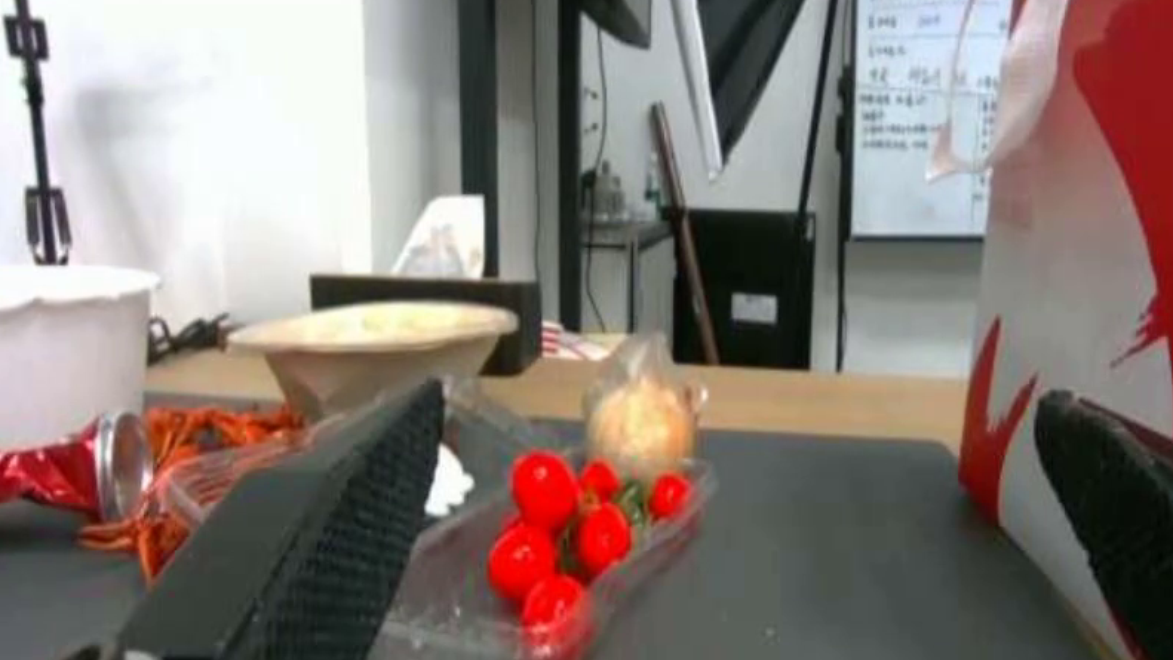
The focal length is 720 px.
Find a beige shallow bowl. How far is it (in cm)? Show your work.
Location: (334, 359)
Endpoints: (275, 373), (518, 324)
Apparent span = √((518 − 275)² + (373 − 324)²) = 248 px
Actual span ≈ 18.4 cm
Depth = focal length × actual span ÷ apparent span = 720 × 18.4 ÷ 248 = 53.4 cm
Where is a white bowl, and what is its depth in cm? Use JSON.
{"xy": [52, 332], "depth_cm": 47.6}
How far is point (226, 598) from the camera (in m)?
0.075
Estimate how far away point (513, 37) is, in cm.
118.0
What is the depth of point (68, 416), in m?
0.496
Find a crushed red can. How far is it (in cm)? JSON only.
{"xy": [97, 473], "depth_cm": 39.4}
